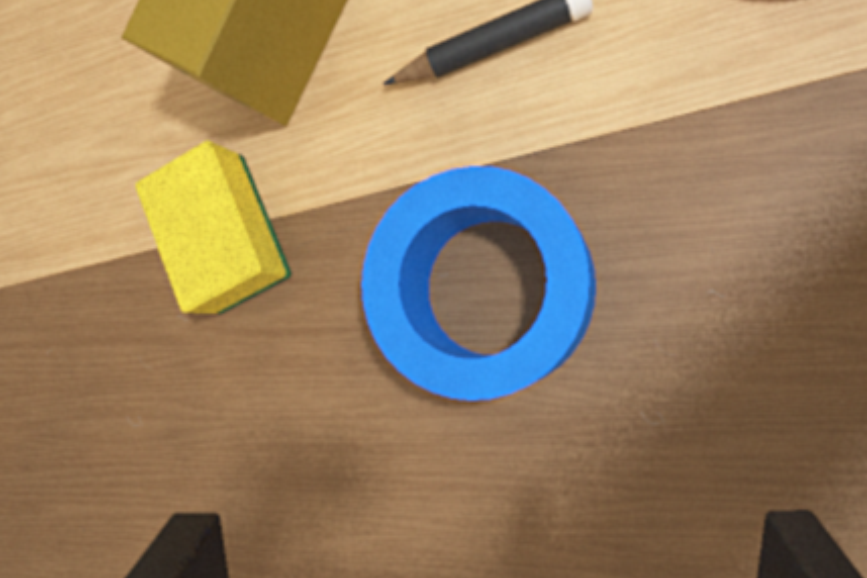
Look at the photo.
Align with the sponge at pixel (213, 229): left or right?
left
Is the roll of tape at pixel (413, 263) on the gripper's right or left side?
left
On the wrist camera, does the arm need to shift up or down to be pointed dead at the marker at pixel (498, 35)?
up
Along the gripper's axis, how far is the roll of tape at pixel (413, 263) ahead of the jaws?
220 millimeters
How deep is the sponge at pixel (213, 229) relative to the fingertips, in the gripper's pointing direction?
248 millimeters
For the marker at pixel (498, 35), what's the left/right correction for the gripper?
right by 4 millimeters
Which way is the surface at (283, 445), left or right of the gripper jaws?
left
